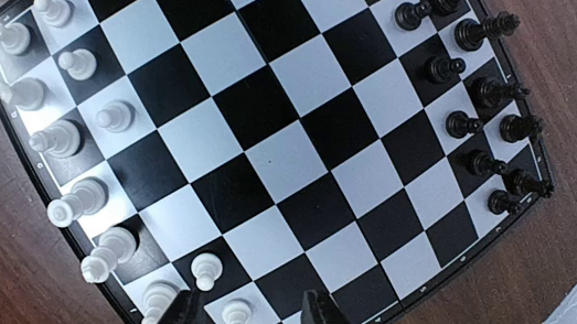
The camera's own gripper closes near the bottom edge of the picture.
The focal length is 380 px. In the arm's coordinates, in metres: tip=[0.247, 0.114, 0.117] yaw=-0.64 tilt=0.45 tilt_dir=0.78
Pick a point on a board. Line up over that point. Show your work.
Board: at (287, 150)
Where the gripper would land: (239, 224)
Offset right in the picture: about 0.025 m
Offset up in the picture: about 0.037 m
Picture right, in the arm's axes = (cos(yaw), sin(yaw)) = (cos(-0.64), sin(-0.64)) = (0.802, -0.597)
Picture up, in the arm's axes = (-sin(yaw), cos(yaw)) = (0.597, 0.802)
Move = offset right * picture right + offset up * picture up = 0.025 * (0.802, -0.597) + 0.037 * (0.597, 0.802) = (0.042, 0.015) m
Target = tip + move = (0.247, 0.114) + (0.042, 0.015) = (0.289, 0.129) m
Distance to move = sqrt(0.042^2 + 0.015^2) = 0.045 m
Lined up before moving (within 0.02 m)? 0.045 >= 0.02, so no
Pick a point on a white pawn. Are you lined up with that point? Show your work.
White pawn: at (115, 250)
Where the gripper would land: (239, 224)
Offset right in the picture: about -0.061 m
Offset up in the picture: about -0.010 m
Picture right, in the arm's axes = (cos(yaw), sin(yaw)) = (cos(-0.64), sin(-0.64)) = (0.802, -0.597)
Picture up, in the arm's axes = (-sin(yaw), cos(yaw)) = (0.597, 0.802)
Move = offset right * picture right + offset up * picture up = -0.061 * (0.802, -0.597) + (-0.010) * (0.597, 0.802) = (-0.055, 0.028) m
Target = tip + move = (0.247, 0.114) + (-0.055, 0.028) = (0.192, 0.142) m
Distance to move = sqrt((-0.055)^2 + 0.028^2) = 0.062 m
Lined up (within 0.02 m)? 0.062 >= 0.02, so no
